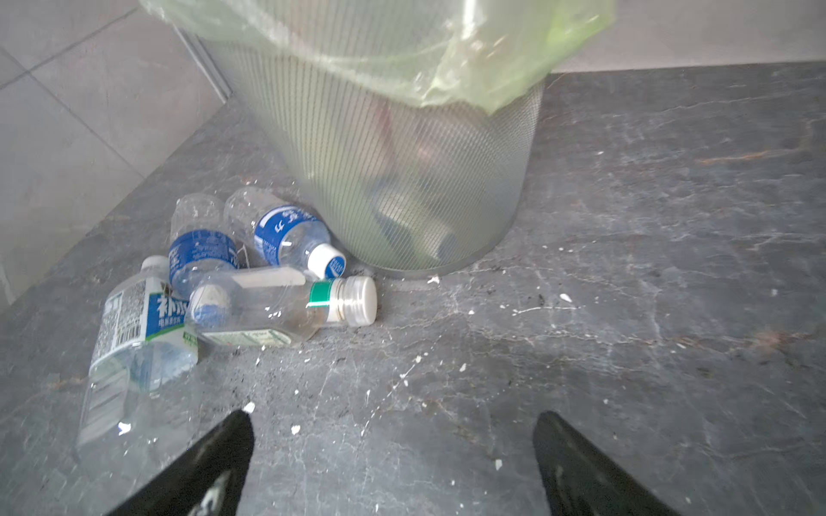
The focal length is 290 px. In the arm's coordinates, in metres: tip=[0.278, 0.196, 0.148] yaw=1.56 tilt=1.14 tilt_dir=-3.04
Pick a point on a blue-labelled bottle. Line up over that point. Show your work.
Blue-labelled bottle: at (202, 250)
Where the gripper would land: (438, 460)
Gap right in the picture ≈ -0.217 m
Gap up in the picture ≈ 0.171 m
Picture right, in the arm's axes = (cos(yaw), sin(yaw)) = (cos(1.56), sin(1.56)) = (0.011, 1.000)
Picture up, in the arm's axes = (-sin(yaw), cos(yaw)) = (-1.000, 0.011)
Move = gap right * picture right + gap up * picture up = -0.217 * (0.011, 1.000) + 0.171 * (-1.000, 0.011) = (-0.173, -0.215) m
New position = tip + move = (0.278, 0.196) + (-0.173, -0.215) = (0.105, -0.019) m
Distance to move = sqrt((-0.173)^2 + (-0.215)^2) = 0.276 m
Lined up before moving (within 0.02 m)? 0.276 >= 0.02, so no
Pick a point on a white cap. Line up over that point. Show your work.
White cap: at (325, 260)
Where the gripper would land: (438, 460)
Gap right in the picture ≈ -0.084 m
Gap up in the picture ≈ 0.143 m
Picture right, in the arm's axes = (cos(yaw), sin(yaw)) = (cos(1.56), sin(1.56)) = (0.011, 1.000)
Picture up, in the arm's axes = (-sin(yaw), cos(yaw)) = (-1.000, 0.011)
Move = gap right * picture right + gap up * picture up = -0.084 * (0.011, 1.000) + 0.143 * (-1.000, 0.011) = (-0.144, -0.082) m
New position = tip + move = (0.278, 0.196) + (-0.144, -0.082) = (0.134, 0.114) m
Distance to move = sqrt((-0.144)^2 + (-0.082)^2) = 0.166 m
Lined up before moving (within 0.02 m)? 0.166 >= 0.02, so no
